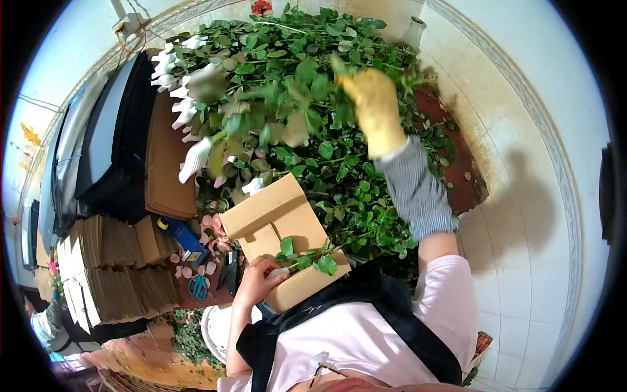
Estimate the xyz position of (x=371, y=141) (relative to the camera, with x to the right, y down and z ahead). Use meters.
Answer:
(0.106, -0.091, 0.322)

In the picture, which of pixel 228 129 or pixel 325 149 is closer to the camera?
pixel 228 129

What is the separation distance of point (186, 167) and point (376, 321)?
35.1 cm

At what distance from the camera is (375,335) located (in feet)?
0.63

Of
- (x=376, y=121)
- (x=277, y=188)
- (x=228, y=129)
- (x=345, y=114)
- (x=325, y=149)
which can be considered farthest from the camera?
(x=325, y=149)

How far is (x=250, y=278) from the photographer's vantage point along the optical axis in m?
0.39

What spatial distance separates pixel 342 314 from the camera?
0.25 meters

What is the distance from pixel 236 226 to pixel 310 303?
0.880ft

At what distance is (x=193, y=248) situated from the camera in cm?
56.6

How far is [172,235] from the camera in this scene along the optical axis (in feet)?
1.82

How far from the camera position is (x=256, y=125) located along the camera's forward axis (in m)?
0.29

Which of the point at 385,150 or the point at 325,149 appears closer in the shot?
the point at 385,150

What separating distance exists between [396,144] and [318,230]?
0.28m

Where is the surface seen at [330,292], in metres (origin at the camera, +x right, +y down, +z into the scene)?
(0.055, 0.254, 0.478)

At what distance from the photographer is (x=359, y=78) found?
0.995 feet

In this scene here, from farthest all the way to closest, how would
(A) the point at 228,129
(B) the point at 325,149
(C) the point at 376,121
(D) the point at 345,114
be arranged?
(B) the point at 325,149 → (D) the point at 345,114 → (C) the point at 376,121 → (A) the point at 228,129

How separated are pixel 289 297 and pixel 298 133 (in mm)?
361

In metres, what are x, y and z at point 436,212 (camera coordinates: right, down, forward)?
(0.237, 0.035, 0.322)

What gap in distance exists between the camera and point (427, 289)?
0.712 ft

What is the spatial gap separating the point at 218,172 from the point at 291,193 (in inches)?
8.91

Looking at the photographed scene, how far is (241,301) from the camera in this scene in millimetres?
365

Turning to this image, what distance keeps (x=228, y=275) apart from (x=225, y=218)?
226 mm

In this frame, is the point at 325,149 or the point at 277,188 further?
the point at 325,149
